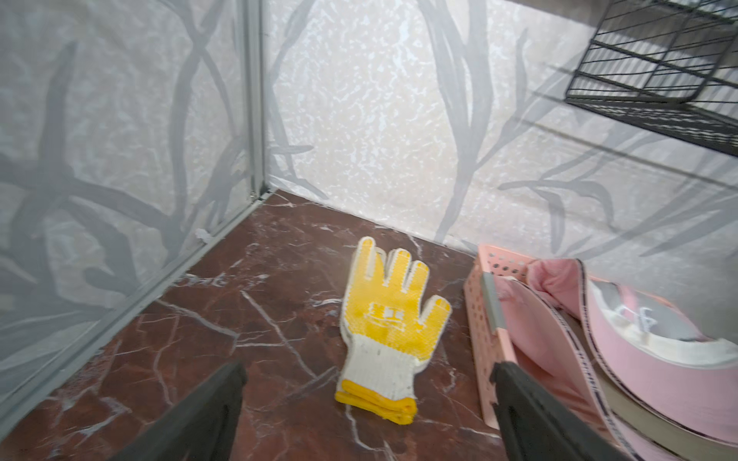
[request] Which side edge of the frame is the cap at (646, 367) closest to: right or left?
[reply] right
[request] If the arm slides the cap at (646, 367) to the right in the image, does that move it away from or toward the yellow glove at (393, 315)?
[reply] away from
